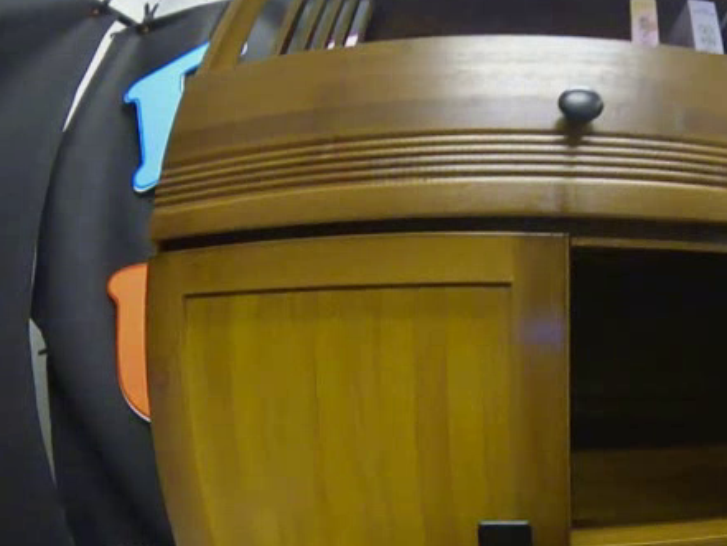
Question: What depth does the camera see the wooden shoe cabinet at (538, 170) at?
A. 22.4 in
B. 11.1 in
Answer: B

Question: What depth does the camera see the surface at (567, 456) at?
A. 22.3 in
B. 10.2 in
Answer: B

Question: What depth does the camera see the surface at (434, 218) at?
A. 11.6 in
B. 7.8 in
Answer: A

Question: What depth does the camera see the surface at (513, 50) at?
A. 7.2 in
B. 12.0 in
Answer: B

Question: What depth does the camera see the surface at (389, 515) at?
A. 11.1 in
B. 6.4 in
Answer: A

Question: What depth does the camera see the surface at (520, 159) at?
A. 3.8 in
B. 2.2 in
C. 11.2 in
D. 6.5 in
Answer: C

